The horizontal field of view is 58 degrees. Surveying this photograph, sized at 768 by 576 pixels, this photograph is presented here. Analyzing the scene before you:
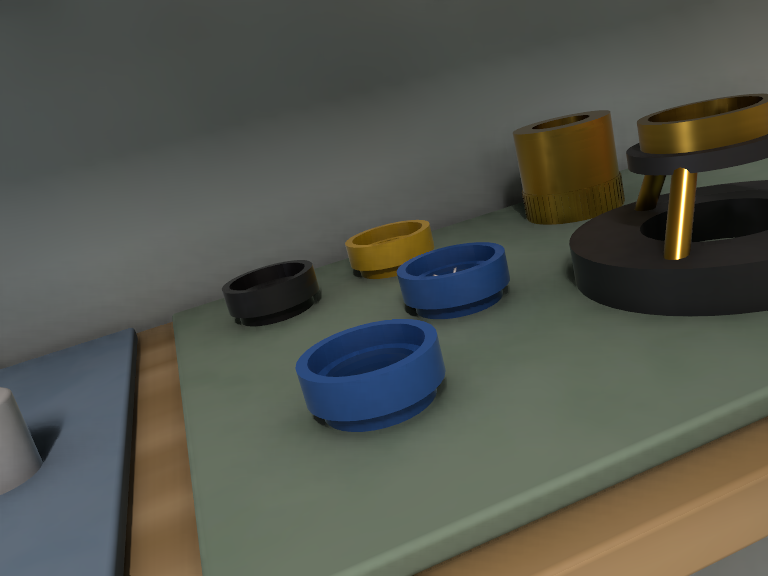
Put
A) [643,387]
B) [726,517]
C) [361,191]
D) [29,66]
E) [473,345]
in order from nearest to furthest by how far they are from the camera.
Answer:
[726,517] < [643,387] < [473,345] < [29,66] < [361,191]

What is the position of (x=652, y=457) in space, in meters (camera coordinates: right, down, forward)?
(0.063, 0.040, 0.163)

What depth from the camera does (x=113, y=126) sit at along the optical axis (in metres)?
0.36

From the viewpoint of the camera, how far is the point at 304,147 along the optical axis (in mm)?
398

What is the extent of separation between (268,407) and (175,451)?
0.04 meters

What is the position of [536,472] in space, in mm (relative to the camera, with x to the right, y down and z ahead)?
(35, 43, 161)

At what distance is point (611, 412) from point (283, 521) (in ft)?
0.28

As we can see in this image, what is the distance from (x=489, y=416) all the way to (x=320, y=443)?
4.9 centimetres

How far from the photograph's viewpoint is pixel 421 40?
0.41 m

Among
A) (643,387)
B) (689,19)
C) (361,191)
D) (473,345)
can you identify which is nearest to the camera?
(643,387)

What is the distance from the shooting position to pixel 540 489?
15.6 centimetres

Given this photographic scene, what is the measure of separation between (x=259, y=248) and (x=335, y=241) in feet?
0.15

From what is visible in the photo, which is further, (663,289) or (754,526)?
(663,289)

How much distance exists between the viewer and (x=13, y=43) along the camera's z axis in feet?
1.13

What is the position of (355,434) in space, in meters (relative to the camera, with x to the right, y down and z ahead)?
(-0.008, 0.042, 0.199)

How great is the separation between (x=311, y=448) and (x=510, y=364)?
67mm

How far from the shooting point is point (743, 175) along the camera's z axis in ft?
1.19

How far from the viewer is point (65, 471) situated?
8.76 inches

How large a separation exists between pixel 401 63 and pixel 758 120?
0.742ft

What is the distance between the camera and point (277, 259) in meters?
0.41

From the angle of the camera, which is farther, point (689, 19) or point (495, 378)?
point (689, 19)

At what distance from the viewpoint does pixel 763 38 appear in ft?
1.58

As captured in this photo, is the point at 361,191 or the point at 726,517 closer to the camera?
the point at 726,517
